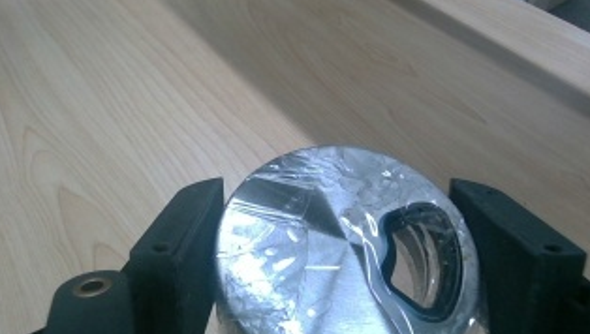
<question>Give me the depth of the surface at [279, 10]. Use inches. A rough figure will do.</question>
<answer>20 inches</answer>
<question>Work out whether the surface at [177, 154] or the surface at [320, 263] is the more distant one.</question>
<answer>the surface at [177, 154]</answer>
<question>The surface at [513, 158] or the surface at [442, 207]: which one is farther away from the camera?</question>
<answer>the surface at [513, 158]</answer>
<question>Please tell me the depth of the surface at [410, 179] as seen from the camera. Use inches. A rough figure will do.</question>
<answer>4 inches</answer>
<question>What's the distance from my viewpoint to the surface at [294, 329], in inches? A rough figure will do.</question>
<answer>3 inches</answer>
